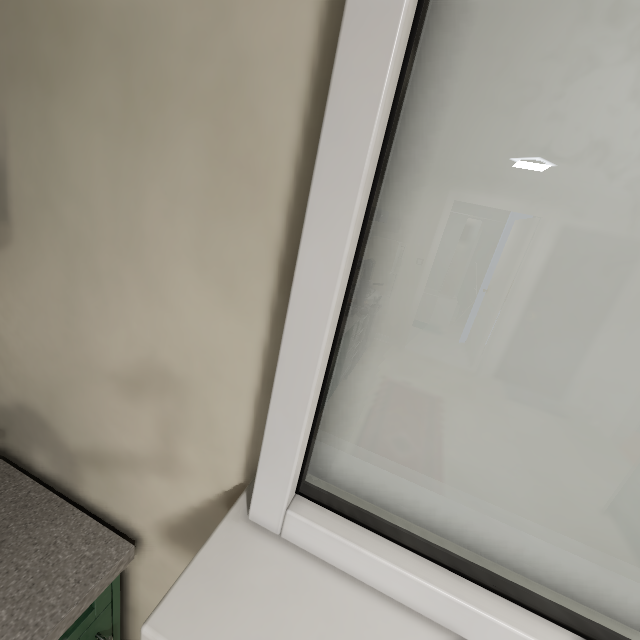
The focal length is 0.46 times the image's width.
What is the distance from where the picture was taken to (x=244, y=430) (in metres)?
0.494

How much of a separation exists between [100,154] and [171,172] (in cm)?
13.0

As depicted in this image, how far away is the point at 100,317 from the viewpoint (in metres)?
0.544

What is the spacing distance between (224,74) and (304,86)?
10.3 cm

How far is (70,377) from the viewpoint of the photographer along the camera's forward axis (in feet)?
2.031

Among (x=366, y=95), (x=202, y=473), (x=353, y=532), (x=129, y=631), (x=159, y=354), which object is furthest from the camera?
(x=129, y=631)

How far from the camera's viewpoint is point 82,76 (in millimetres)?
432

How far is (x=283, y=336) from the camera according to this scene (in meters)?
0.336

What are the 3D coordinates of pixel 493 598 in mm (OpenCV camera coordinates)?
(196, 314, 354)

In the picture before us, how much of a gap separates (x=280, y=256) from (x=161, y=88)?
25.9 cm

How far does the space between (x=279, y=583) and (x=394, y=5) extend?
0.565 metres

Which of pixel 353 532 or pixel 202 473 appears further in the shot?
pixel 202 473

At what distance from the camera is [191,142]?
1.314 ft

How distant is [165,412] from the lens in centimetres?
54.8

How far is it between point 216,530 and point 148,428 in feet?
0.843

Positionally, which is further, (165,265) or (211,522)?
(211,522)

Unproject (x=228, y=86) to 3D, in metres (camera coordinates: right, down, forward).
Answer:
(-0.107, -0.272, 0.366)

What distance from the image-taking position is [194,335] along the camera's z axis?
1.576ft

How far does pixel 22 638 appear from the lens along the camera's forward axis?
19.75 inches

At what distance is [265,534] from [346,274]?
0.359m

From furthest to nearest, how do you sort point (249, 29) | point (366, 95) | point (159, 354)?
point (159, 354), point (249, 29), point (366, 95)

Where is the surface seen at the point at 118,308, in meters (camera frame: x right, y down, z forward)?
(-0.336, -0.019, 0.523)

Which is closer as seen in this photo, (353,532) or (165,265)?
(353,532)
